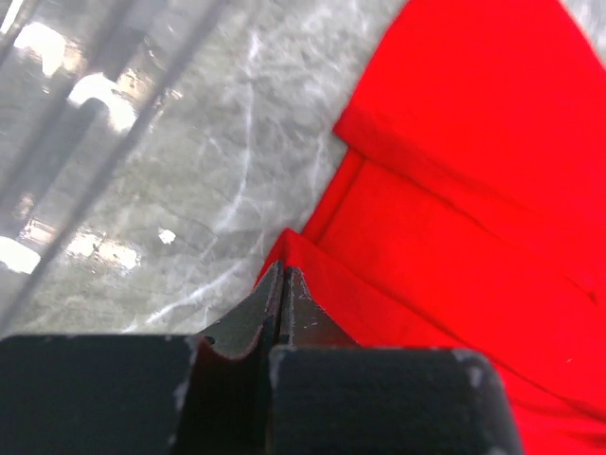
What's the depth of the spot at pixel x=251, y=427 in this frame (centimeters)?
About 6.6 cm
Tell me how far into the scene the spot at pixel x=572, y=336 sits, measured from the camera. Answer in centimeters.
About 24.2 cm
Given the spot at pixel x=70, y=29 and the spot at pixel x=204, y=325, return the one farther from the camera.
The spot at pixel x=204, y=325
Let me check the distance from the spot at pixel x=211, y=172 to the spot at pixel x=204, y=325. Answer in centimeters.
About 7.4 cm
Find the distance between the spot at pixel x=142, y=186 and the spot at pixel x=70, y=29. Answer in centimeters.
About 6.1 cm
How far into the scene is the spot at pixel x=142, y=186, counting from the camera (centimeters)?
About 15.5 cm
